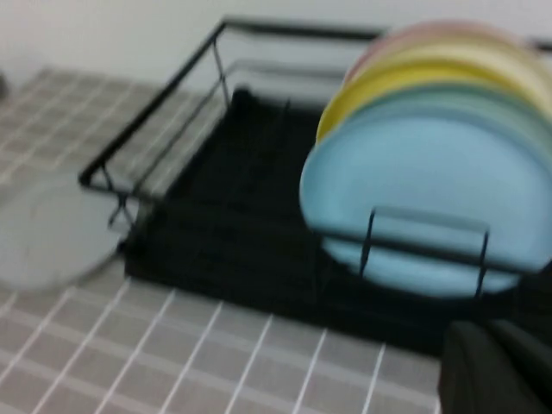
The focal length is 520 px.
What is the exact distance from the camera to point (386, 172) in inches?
14.05

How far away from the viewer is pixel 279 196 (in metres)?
0.539

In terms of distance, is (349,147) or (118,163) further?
(118,163)

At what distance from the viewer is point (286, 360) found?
416mm

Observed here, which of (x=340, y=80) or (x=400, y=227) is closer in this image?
(x=400, y=227)

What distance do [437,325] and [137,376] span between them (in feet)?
0.796

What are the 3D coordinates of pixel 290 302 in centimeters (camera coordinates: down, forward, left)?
(7.1, 44.2, -1.3)

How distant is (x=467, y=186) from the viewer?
345mm

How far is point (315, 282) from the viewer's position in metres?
0.441

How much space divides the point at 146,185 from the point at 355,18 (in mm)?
289

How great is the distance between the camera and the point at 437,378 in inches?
15.44

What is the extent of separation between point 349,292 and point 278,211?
126mm

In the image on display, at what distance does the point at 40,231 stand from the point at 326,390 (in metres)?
0.353

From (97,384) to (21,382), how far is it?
0.222 feet

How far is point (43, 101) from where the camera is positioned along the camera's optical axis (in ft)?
2.444

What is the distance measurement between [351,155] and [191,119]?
1.148 feet

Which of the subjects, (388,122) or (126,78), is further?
(126,78)

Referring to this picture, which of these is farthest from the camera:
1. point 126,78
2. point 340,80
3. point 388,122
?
point 126,78

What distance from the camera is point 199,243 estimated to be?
19.92 inches

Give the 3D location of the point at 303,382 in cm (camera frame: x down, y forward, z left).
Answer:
(12.6, 40.1, -2.2)

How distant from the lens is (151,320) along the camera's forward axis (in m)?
0.466

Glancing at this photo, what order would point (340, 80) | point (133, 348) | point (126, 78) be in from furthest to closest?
point (126, 78), point (340, 80), point (133, 348)

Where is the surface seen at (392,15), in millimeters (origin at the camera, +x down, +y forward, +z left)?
(-197, 513, -115)
